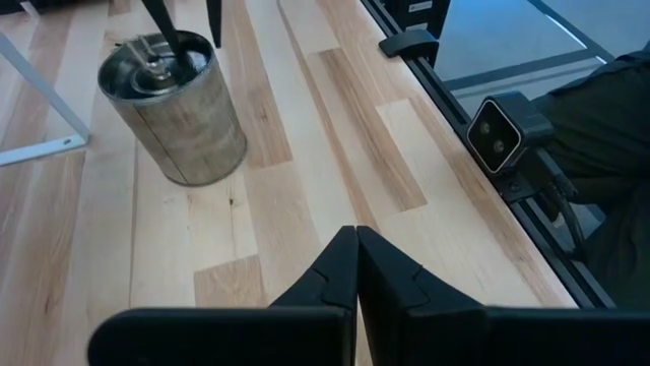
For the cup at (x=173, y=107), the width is 7 centimetres.
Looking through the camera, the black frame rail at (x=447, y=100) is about 32 centimetres away.
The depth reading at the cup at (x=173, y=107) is 21 centimetres.
